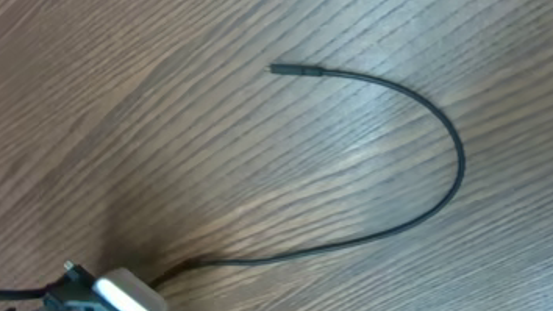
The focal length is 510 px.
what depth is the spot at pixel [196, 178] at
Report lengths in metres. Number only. 0.387
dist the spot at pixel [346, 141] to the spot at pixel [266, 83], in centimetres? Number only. 6.8
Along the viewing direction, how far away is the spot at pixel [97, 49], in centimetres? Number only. 39.1
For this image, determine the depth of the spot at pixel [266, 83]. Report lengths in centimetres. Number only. 35.4
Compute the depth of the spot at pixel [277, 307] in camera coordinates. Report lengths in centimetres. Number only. 38.8
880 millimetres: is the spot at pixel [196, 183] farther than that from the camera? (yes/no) no
